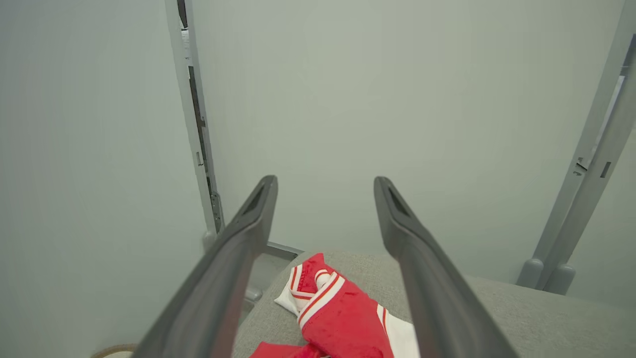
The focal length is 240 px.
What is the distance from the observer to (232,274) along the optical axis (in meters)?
0.066

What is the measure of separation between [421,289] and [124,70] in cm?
54.7

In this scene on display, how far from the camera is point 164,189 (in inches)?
20.09

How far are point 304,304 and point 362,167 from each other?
0.435 metres

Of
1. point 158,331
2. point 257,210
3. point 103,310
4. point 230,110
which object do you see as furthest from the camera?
point 230,110

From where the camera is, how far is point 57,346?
0.371 m

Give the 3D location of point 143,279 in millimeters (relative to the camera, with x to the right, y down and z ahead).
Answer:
(-370, 231, 500)

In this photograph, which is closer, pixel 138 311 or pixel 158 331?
pixel 158 331

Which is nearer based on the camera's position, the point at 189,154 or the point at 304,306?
the point at 304,306

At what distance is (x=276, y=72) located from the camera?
65.5 cm

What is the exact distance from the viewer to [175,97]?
498 millimetres

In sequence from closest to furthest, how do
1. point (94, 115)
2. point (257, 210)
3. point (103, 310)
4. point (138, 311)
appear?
point (257, 210)
point (94, 115)
point (103, 310)
point (138, 311)

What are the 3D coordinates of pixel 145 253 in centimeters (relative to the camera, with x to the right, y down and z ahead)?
(-36.1, 17.4, 49.6)

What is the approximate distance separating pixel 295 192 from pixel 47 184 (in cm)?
54.2

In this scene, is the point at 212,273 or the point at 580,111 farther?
the point at 580,111

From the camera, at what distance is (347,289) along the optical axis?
27.5cm

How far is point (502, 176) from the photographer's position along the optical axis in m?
0.533

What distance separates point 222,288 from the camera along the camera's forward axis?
62 mm

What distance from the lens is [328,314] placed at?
9.45 inches

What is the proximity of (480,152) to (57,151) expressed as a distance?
0.777 meters

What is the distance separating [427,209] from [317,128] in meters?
0.361

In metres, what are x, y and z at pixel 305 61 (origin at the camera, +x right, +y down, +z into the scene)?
(-0.030, -0.280, 0.616)

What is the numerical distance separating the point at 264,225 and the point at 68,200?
467 mm
